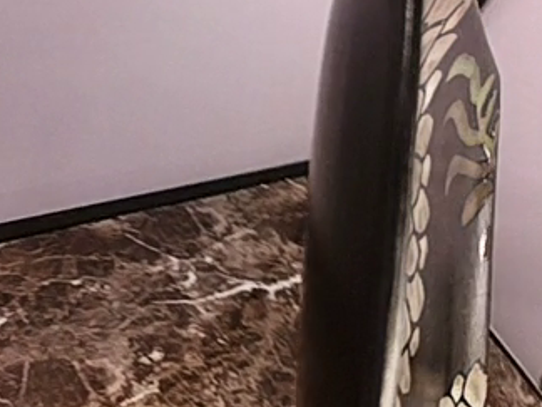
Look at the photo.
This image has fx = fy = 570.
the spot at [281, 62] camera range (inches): 25.8
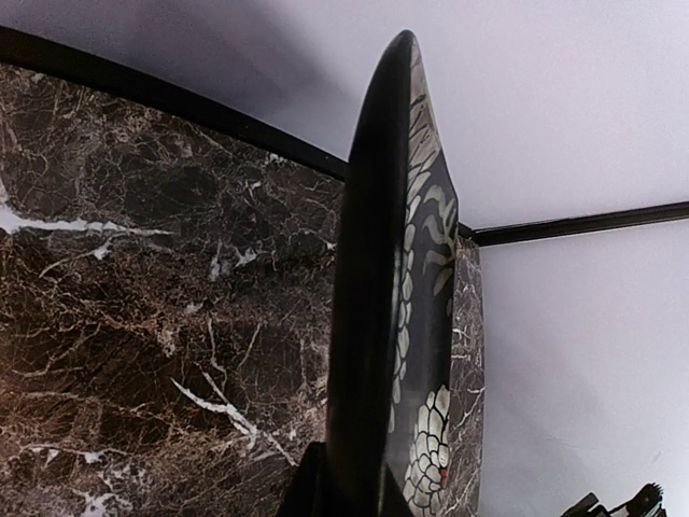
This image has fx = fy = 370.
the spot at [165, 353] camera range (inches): 7.7
